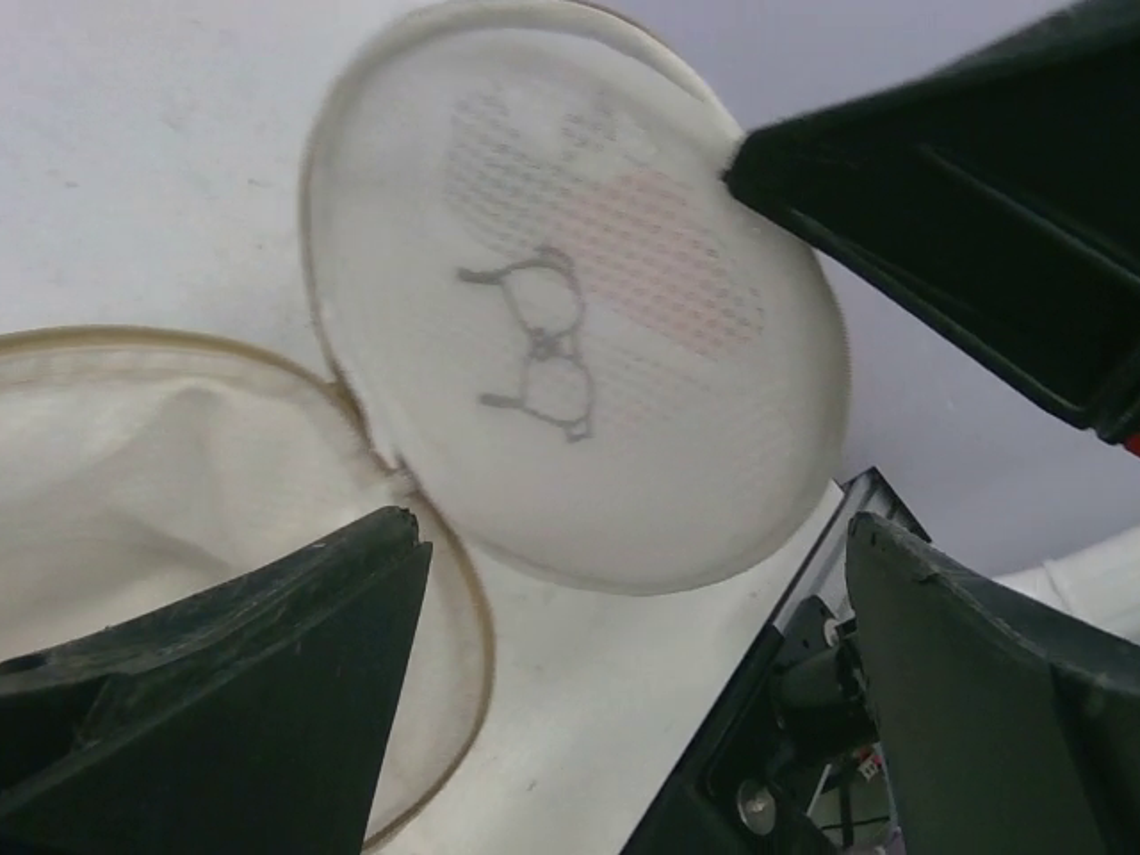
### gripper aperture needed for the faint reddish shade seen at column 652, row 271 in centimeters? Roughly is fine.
3 cm

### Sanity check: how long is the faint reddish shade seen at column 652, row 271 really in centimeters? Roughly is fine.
4 cm

